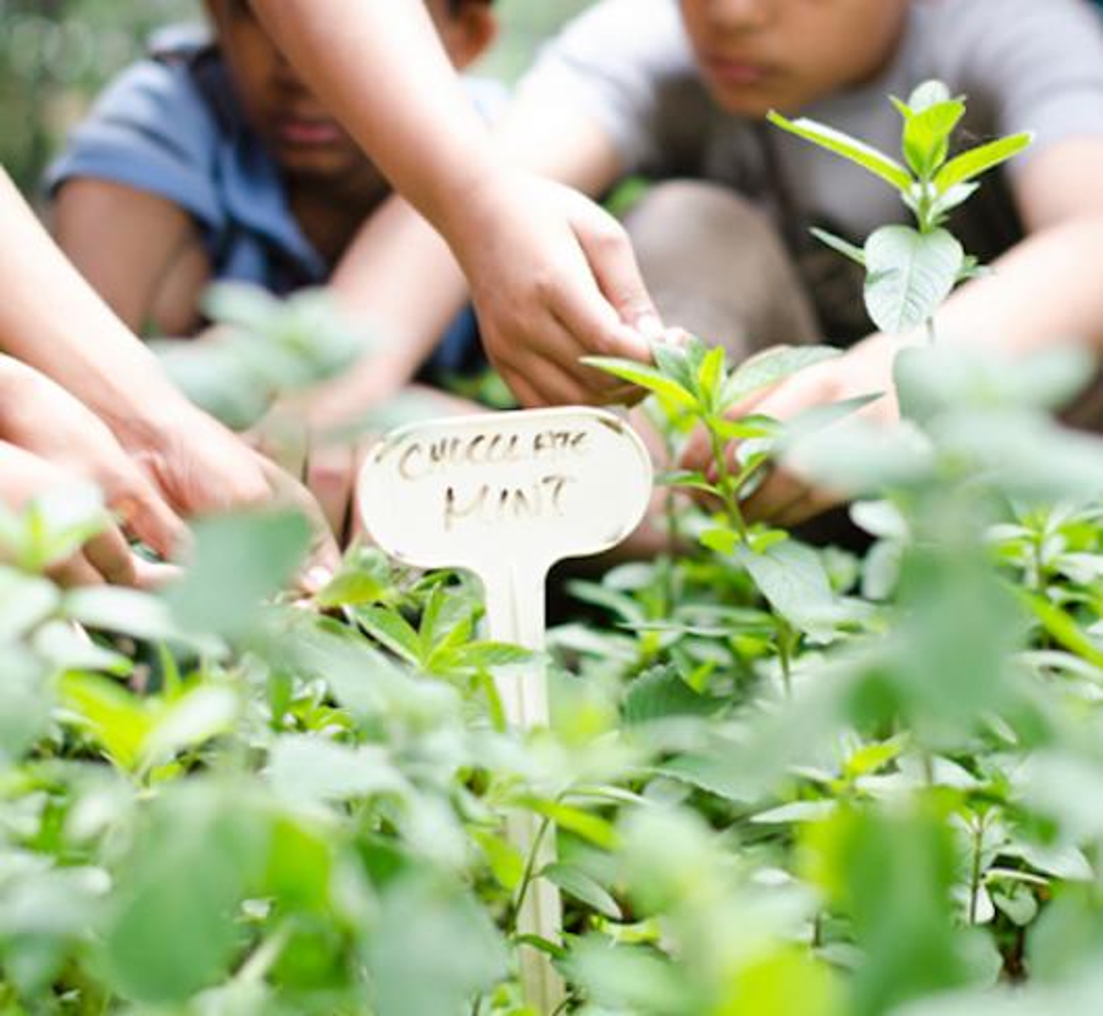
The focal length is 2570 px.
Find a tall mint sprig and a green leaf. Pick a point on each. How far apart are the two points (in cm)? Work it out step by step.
Tall mint sprig: pixel (927, 198), depth ~ 84.7 cm
Green leaf: pixel (184, 894), depth ~ 63.4 cm
Gap in the image plane ~ 29.1 cm
Depth gap = 84.7 - 63.4 = 21.3 cm
Straight-line distance = sqrt(gap in the image plane**2 + depth gap**2) = sqrt(29.1**2 + 21.3**2) = 36.1 cm
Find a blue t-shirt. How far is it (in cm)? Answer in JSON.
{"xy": [204, 163], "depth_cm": 140.7}
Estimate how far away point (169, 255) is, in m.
1.407
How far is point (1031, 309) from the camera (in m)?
1.151
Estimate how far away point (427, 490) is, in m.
0.873
